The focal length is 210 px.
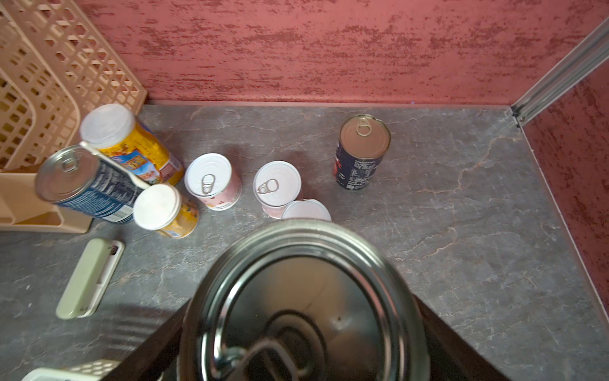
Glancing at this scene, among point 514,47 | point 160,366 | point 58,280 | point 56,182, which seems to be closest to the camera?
point 160,366

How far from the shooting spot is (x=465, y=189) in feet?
1.27

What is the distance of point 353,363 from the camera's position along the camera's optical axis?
74mm

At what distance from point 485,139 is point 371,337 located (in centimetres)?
51.1

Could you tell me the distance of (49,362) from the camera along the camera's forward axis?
30.3cm

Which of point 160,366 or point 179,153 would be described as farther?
point 179,153

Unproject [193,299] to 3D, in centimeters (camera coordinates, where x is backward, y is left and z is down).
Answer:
(-7.7, 3.8, 3.8)

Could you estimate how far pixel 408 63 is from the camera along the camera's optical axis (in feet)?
1.36

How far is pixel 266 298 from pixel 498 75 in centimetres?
59.1

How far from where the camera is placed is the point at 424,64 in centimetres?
41.6

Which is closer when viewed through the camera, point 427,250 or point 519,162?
point 427,250

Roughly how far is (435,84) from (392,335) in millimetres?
521

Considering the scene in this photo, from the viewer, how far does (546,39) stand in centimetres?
36.6

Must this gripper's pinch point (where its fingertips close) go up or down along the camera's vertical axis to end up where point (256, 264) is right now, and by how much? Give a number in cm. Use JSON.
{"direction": "up", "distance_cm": 2.3}

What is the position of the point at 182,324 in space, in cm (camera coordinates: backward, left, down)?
(-7.5, 4.2, 4.5)

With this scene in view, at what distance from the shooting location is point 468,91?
0.46 metres

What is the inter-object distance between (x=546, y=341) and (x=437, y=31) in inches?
18.25

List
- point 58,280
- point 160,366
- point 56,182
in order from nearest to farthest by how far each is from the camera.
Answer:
point 160,366 < point 56,182 < point 58,280

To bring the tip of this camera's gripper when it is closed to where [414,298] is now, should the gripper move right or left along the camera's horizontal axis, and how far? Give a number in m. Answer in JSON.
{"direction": "right", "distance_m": 0.039}

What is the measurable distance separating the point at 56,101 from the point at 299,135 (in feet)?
1.50

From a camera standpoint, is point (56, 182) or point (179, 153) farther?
point (179, 153)

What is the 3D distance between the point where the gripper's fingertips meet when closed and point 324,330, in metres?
0.02

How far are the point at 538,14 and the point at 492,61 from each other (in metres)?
0.08

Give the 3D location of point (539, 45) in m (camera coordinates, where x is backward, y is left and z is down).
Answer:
(-0.376, -0.422, -0.232)

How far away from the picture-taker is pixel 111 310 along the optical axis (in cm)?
32.7

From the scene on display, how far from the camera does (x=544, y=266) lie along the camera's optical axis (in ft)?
1.09

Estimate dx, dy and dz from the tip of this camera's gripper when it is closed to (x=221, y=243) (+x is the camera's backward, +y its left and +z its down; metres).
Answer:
(-0.269, 0.136, 0.040)
